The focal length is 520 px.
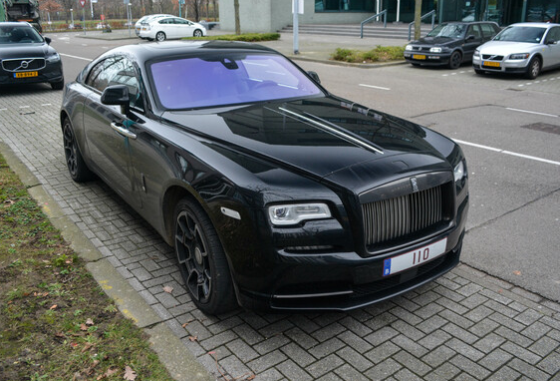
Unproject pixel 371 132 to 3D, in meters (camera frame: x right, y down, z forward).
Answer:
(0.66, -0.42, 3.71)

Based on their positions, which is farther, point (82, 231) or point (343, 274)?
point (82, 231)

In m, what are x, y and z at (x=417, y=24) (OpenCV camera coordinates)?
(6.21, -7.51, 23.30)

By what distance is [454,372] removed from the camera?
9.81 ft

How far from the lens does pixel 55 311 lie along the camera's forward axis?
359 centimetres

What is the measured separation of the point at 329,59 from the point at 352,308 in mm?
19218

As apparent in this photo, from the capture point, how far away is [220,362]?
3.09 metres

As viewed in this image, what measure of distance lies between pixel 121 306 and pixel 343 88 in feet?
37.6

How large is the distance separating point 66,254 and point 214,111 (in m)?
1.77

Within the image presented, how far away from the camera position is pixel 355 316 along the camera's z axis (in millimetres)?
3561

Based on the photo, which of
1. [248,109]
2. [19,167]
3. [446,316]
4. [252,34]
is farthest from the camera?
[252,34]

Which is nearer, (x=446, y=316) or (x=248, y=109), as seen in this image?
(x=446, y=316)

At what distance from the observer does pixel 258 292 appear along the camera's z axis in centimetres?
305

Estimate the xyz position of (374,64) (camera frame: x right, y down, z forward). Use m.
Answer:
(3.55, -4.75, 19.41)

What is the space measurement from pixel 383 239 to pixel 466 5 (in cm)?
3365

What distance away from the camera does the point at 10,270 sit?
4.16m

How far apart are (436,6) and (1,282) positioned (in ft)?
118

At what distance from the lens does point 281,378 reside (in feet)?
9.68

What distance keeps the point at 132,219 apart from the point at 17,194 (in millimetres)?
1575

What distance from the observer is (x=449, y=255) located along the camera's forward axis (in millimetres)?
3631

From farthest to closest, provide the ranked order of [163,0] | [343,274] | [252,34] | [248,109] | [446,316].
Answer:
[163,0], [252,34], [248,109], [446,316], [343,274]

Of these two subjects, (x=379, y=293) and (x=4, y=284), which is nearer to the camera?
(x=379, y=293)

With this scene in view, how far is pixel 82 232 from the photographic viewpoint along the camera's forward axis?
16.1 feet
